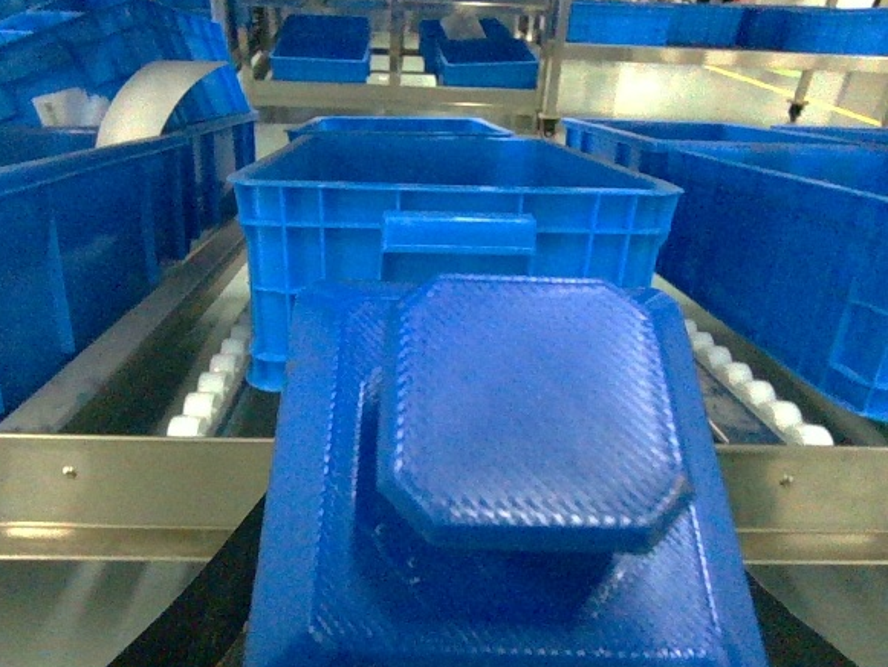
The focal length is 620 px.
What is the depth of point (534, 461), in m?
0.062
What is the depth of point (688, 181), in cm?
72.3
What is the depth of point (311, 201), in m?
0.414
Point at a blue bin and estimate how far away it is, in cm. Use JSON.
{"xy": [499, 511], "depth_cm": 6.0}
